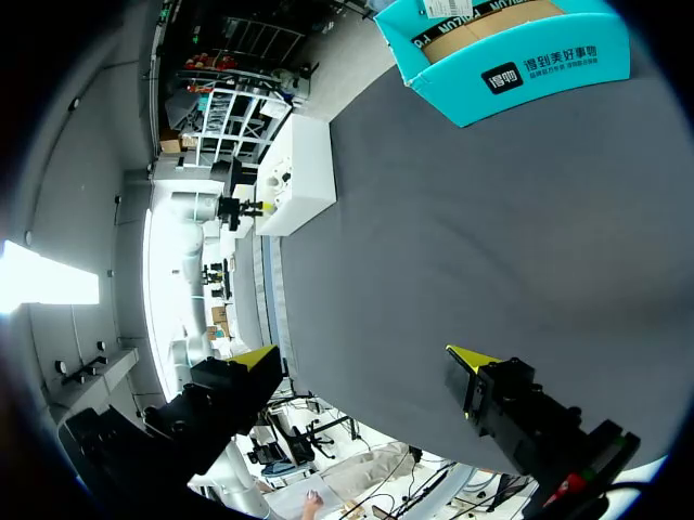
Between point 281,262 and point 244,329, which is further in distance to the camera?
point 244,329

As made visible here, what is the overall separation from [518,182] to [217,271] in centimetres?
418.7

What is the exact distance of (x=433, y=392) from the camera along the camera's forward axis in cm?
39.9

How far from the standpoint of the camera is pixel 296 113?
2806mm

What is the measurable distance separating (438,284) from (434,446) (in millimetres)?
384

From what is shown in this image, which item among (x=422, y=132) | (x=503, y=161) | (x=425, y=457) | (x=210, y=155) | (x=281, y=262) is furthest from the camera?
(x=210, y=155)

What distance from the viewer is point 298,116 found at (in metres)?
0.583

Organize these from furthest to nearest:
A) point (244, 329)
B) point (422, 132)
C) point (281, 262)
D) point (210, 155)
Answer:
point (210, 155) → point (244, 329) → point (281, 262) → point (422, 132)

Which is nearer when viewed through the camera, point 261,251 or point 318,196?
point 318,196

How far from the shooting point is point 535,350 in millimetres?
254

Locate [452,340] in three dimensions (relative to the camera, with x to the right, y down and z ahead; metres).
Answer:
(0.159, 0.133, 0.370)

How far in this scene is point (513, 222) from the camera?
0.285 meters

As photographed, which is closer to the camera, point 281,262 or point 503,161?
point 503,161

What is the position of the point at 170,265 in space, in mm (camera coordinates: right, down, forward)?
(-3349, -12, 2912)

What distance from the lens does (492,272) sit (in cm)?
31.5

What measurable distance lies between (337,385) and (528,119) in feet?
2.760

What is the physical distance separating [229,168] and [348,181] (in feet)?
14.297

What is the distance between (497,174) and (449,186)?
0.093 m

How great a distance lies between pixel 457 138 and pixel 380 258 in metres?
0.303

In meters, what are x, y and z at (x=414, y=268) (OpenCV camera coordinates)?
(0.100, 0.003, 0.436)

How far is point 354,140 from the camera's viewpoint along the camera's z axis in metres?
0.562

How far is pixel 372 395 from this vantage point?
0.544m

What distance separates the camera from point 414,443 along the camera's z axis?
42.6 centimetres
